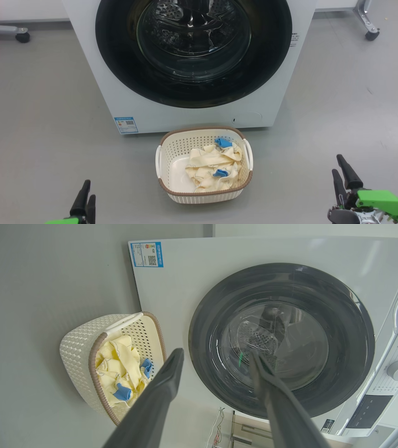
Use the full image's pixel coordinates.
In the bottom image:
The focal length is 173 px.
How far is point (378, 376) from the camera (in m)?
0.443
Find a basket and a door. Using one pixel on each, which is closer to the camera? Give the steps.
Basket: at (76, 346), depth: about 32.9 cm
Door: at (209, 322), depth: about 49.3 cm
Depths: 32.9 < 49.3
Answer: basket
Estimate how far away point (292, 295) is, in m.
0.415
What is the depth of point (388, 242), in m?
0.323
